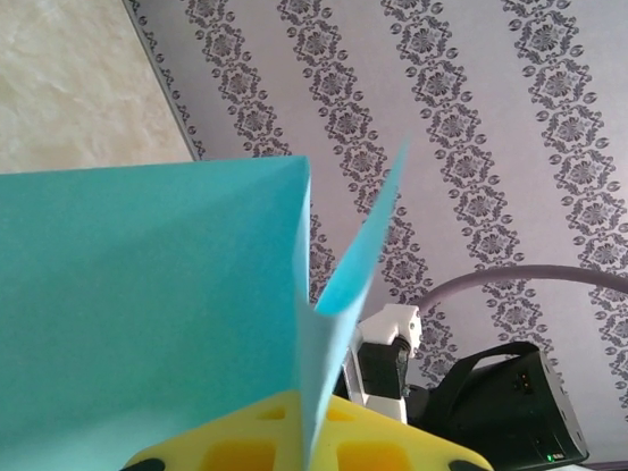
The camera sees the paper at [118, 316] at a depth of 11.7 centimeters.
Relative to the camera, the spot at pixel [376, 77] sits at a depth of 63.6 centimeters.
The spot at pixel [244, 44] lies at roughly 66.1 centimeters from the camera.
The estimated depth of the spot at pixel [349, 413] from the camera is 7.8 centimeters.
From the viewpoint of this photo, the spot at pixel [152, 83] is 59.8 centimeters away.
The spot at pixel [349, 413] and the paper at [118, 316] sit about 7.1 centimeters from each other.
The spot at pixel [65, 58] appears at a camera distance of 46.2 centimeters.
